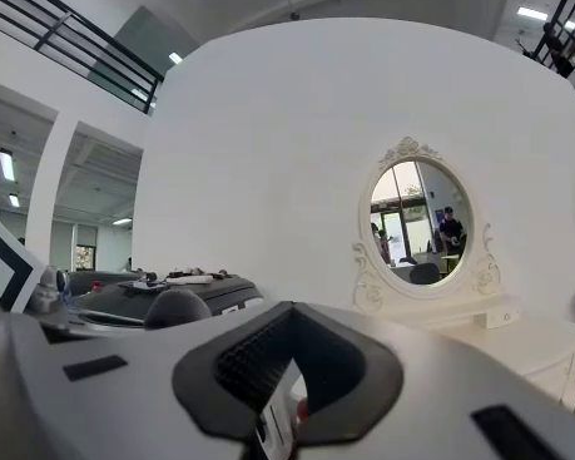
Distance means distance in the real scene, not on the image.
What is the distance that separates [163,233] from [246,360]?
59.68 inches

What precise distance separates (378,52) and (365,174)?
0.853 meters

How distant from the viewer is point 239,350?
72 mm

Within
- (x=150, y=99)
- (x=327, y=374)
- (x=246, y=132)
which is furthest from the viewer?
(x=150, y=99)

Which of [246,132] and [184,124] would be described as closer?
[246,132]

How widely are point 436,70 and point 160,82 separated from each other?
3116 millimetres

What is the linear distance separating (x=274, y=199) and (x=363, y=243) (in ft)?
1.569

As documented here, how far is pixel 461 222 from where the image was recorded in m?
0.650

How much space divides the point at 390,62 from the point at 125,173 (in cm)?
301.8

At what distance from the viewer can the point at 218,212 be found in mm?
1090

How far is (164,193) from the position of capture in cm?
133.6

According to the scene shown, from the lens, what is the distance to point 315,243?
2.813 feet

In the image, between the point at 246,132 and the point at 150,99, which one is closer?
the point at 246,132

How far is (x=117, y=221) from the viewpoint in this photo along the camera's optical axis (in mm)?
2396

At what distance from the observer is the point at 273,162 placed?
3.206 feet

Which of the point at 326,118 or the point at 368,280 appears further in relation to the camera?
the point at 326,118

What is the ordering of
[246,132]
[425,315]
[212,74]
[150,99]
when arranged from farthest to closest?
[150,99] > [212,74] > [246,132] > [425,315]

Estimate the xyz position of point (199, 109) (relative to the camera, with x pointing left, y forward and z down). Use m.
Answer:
(0.740, 1.316, -0.985)

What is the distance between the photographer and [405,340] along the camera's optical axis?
66mm

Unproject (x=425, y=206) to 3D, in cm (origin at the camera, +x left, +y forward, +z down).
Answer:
(-60.9, 72.1, -9.5)

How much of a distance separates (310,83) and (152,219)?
5.061 feet

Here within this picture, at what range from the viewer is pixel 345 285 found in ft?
2.599

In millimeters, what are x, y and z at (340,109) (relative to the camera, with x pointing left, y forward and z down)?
(-275, 854, -626)
